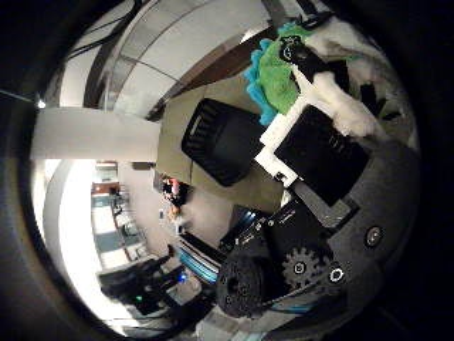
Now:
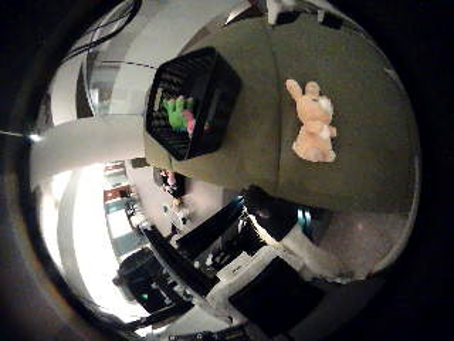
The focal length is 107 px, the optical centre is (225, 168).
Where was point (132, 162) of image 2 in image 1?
[135, 163]
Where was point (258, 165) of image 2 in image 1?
[270, 192]
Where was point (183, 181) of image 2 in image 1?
[185, 192]
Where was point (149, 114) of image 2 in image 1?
[185, 135]
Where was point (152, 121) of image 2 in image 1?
[188, 142]
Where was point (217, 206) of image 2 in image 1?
[218, 218]
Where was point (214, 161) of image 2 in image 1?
[238, 185]
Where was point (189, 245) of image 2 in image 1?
[229, 242]
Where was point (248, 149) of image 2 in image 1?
[265, 182]
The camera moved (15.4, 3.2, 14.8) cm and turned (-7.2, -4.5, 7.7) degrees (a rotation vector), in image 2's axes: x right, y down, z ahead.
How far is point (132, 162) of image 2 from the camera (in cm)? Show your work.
Match in image 1: (135, 163)
Lens distortion: too large to triangulate
Depth ~ 166.0 cm
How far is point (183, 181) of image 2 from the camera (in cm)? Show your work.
Match in image 1: (185, 192)
Lens distortion: small
Without the rotation = (185, 192) rotated by (7.2, 4.5, -7.7) degrees = (198, 182)
Shift in x = 198 - 183 = 15 px
Pixels from centre = 198 - 225 = -27 px
Depth = (focal length * move right - pixels from centre * move ahead) / shift = (107 * 15.4 - (-27) * 14.8) / 15 = (1647.8 - (-399.6)) / 15 = 2047.4 / 15 = 136.5 cm
